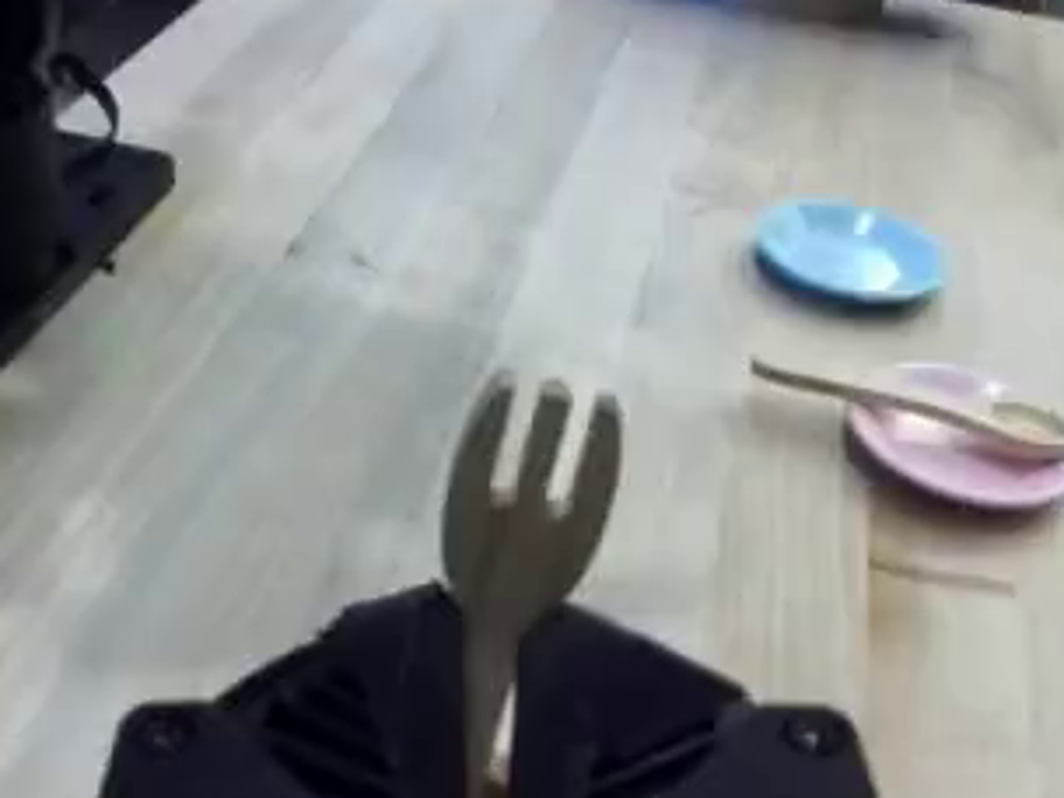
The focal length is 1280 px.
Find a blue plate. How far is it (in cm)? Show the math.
Pixel: (848, 253)
Edge pixels: (761, 231), (938, 275)
Size in the image = sqrt((938 - 761)**2 + (275 - 231)**2) = 182 px
Real size ~ 7.4 cm
Depth = focal length * real size / size in the image = 1280 * 7.4 / 182 = 52.0 cm
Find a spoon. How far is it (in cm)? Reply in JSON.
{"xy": [1027, 432], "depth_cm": 43.2}
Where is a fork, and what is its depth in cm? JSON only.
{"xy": [519, 537], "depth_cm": 19.7}
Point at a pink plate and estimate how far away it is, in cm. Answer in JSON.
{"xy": [918, 446], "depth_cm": 43.7}
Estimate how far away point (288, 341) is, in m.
0.454
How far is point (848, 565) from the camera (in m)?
0.396
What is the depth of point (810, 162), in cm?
61.3
